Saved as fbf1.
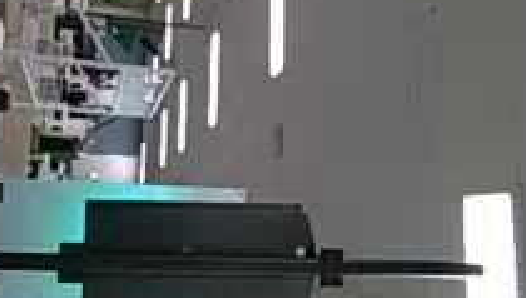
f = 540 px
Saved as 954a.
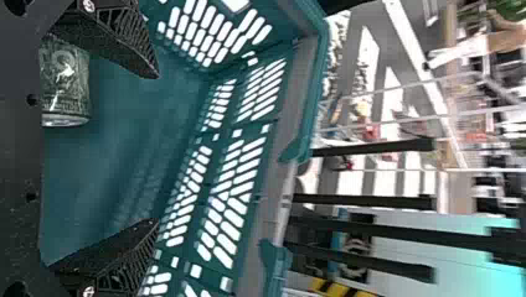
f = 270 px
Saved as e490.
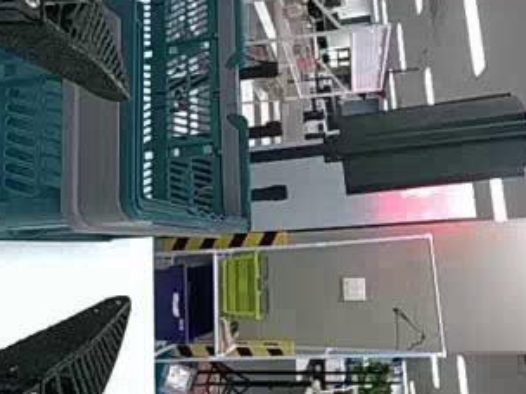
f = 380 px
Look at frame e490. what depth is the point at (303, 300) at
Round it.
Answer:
About 2.2 m.
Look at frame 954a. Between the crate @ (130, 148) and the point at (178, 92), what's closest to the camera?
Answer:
The crate @ (130, 148).
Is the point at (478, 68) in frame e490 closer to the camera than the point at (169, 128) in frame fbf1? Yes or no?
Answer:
Yes.
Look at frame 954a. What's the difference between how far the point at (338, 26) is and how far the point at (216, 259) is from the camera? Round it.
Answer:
About 2.4 m.
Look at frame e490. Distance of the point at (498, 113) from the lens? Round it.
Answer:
About 1.4 m.
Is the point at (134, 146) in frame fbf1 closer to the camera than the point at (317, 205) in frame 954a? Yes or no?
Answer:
No.
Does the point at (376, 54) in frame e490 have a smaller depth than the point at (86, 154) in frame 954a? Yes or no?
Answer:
No.
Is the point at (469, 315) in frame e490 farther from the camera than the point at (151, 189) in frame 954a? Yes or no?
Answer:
Yes.
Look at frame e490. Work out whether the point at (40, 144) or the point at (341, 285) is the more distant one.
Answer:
The point at (341, 285).
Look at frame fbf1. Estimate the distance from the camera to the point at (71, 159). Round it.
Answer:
About 5.9 m.
